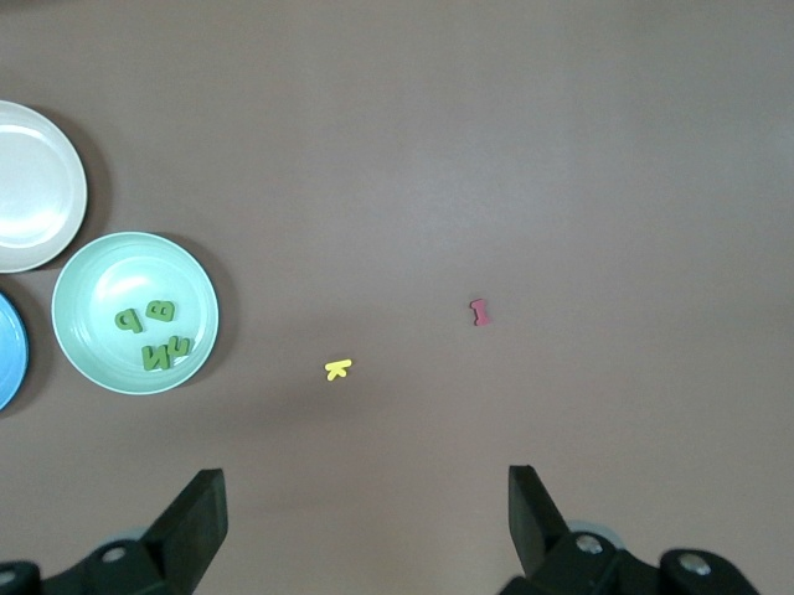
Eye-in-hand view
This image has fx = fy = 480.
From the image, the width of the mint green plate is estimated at 19.5 cm.
